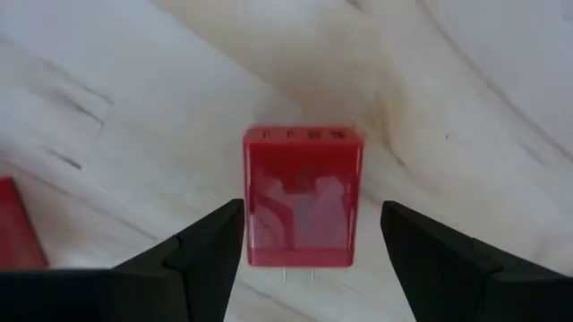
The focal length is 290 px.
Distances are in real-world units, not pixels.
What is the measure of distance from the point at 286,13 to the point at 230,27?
22 millimetres

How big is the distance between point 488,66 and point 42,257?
0.225 m

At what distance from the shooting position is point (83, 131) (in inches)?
4.95

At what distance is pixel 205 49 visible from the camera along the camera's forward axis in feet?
0.371

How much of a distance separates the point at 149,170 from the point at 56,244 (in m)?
0.069

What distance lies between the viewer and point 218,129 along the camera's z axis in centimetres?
12.4

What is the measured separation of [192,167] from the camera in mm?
131

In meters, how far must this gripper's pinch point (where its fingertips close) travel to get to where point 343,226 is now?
0.011

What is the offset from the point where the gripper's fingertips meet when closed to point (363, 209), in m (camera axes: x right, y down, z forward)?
(0.025, 0.004, 0.028)

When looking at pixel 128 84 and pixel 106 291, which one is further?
pixel 128 84

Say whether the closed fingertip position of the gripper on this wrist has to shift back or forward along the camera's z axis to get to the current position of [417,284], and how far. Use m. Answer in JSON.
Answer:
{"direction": "back", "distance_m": 0.028}

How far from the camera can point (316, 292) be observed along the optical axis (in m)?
0.155

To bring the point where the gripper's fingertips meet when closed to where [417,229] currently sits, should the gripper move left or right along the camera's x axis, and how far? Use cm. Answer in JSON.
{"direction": "right", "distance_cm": 2.6}

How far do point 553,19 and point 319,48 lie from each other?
0.288ft

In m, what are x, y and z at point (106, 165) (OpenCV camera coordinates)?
(-0.083, 0.001, 0.131)

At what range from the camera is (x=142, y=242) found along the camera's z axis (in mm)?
145

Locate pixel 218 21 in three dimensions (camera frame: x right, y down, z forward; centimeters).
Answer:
(-2.6, -5.4, 11.0)

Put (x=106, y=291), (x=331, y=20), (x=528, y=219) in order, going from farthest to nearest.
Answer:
(x=528, y=219), (x=331, y=20), (x=106, y=291)

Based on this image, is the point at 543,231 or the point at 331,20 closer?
the point at 331,20

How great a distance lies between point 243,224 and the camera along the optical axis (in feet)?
0.332

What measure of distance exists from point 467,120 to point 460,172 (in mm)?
24

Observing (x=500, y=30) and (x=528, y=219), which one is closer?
(x=500, y=30)

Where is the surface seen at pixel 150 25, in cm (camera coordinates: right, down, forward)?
(-5.3, -5.3, 11.0)

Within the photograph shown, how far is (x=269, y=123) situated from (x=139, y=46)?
6.0cm

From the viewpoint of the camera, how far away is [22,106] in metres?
0.122

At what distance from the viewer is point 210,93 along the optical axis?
0.119 m

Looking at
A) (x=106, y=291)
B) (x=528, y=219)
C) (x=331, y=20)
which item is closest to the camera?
(x=106, y=291)
